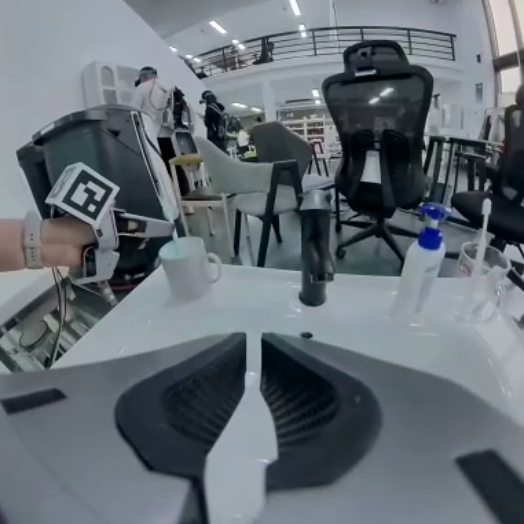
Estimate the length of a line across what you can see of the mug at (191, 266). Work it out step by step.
Physical span ≈ 10.8 cm
Edges: (181, 238), (202, 294)
Apparent span = √((202 - 181)² + (294 - 238)²) = 60 px
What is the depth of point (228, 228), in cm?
129.9
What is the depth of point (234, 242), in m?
1.372
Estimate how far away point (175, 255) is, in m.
0.329
